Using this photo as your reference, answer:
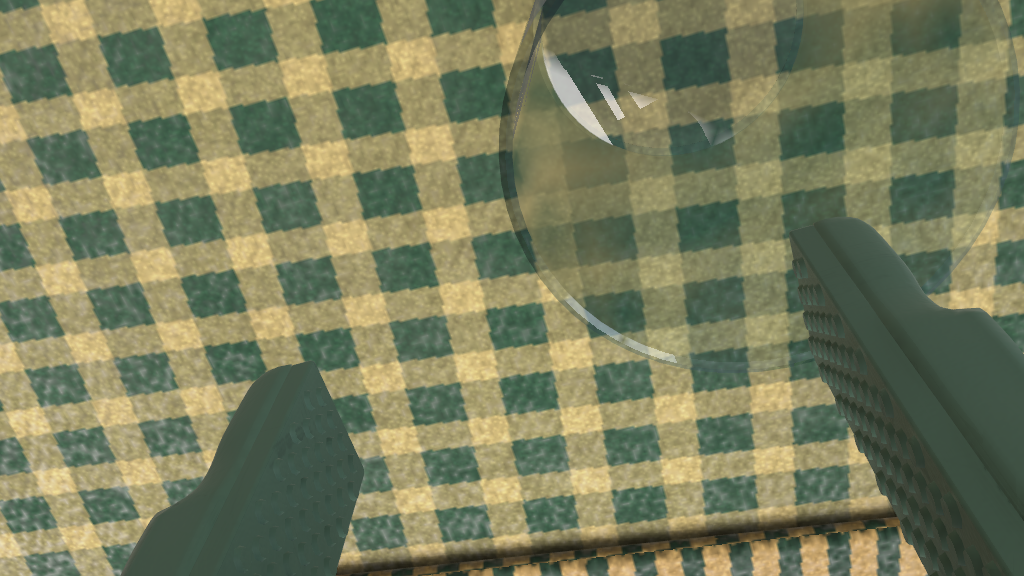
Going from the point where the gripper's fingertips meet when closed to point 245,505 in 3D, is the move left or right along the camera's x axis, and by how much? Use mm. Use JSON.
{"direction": "left", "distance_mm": 39}

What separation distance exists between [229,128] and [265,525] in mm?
261

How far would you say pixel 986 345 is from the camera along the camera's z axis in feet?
0.302

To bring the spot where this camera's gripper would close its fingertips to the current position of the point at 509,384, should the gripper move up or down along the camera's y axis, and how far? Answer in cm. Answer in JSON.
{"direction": "down", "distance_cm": 3.2}

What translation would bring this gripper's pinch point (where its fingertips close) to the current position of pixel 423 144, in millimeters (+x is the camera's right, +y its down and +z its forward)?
(-41, -62, 202)

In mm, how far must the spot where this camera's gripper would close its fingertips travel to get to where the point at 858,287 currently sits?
49

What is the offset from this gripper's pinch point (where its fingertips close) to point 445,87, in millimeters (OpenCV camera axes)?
(-32, -81, 192)

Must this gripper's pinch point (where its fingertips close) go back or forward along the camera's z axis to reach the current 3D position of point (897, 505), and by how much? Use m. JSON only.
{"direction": "back", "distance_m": 0.042}

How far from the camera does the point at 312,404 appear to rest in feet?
0.442

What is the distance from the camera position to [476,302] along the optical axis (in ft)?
1.229

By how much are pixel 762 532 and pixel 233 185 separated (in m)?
0.268

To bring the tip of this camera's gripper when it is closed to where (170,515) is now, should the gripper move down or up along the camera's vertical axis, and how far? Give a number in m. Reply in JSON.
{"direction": "down", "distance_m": 0.019}

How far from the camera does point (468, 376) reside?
389 millimetres

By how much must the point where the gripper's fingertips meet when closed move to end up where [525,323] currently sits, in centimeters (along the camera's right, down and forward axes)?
(-0.2, 0.6, 23.2)

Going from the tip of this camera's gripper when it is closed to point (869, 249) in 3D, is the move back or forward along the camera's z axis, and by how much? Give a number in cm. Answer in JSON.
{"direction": "back", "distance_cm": 2.9}

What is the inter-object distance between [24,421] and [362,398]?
0.150 meters

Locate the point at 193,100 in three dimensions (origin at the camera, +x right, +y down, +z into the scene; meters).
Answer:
(-0.117, -0.069, 0.343)

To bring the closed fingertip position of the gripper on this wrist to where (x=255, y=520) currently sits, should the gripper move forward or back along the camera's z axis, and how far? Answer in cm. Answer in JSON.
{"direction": "back", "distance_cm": 3.5}

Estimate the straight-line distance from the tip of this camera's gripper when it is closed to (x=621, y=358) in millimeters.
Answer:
241

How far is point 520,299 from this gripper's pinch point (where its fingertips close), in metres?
0.227
